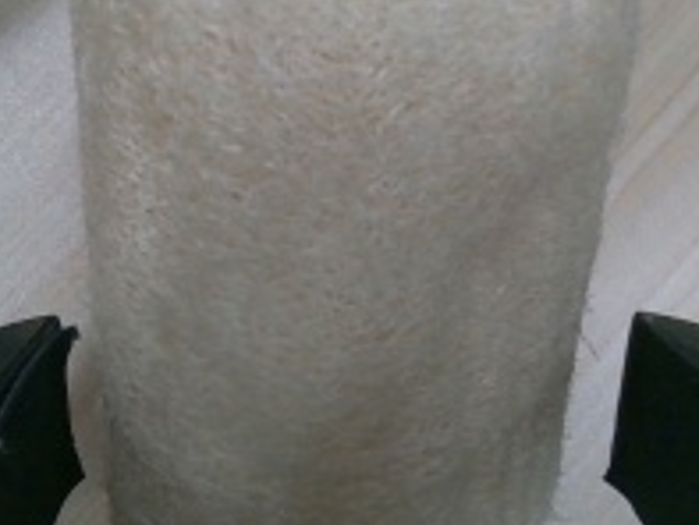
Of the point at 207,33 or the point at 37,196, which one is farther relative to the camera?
the point at 37,196

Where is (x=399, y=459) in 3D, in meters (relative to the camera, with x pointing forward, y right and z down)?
(0.076, 0.005, 0.020)

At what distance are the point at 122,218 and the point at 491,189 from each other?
0.037 metres

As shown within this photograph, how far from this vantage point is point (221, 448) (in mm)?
76

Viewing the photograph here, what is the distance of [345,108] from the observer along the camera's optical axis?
7.1 centimetres

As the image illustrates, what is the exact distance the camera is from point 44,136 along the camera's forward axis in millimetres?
122

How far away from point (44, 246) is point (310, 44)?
0.234 feet

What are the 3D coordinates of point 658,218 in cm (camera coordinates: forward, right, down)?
(15.6, 5.9, -0.8)

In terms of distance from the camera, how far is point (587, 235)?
8.4 cm

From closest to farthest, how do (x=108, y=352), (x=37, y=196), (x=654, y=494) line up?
(x=108, y=352) < (x=654, y=494) < (x=37, y=196)

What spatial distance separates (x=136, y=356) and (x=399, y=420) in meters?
0.028

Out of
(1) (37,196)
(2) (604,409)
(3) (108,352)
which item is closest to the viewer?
(3) (108,352)

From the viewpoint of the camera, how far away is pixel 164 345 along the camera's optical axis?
77 millimetres

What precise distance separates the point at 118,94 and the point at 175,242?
0.052ft

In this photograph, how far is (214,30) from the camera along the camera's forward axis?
0.071 metres

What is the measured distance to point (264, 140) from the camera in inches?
2.82

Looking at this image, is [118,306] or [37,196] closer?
[118,306]

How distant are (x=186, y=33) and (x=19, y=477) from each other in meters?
0.048

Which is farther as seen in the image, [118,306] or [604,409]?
[604,409]

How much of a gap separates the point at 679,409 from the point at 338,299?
0.139 ft

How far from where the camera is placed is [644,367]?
0.095 m

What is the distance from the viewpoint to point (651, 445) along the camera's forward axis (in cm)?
9.4

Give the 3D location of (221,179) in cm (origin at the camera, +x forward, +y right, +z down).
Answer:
(7.3, -1.2, -0.8)
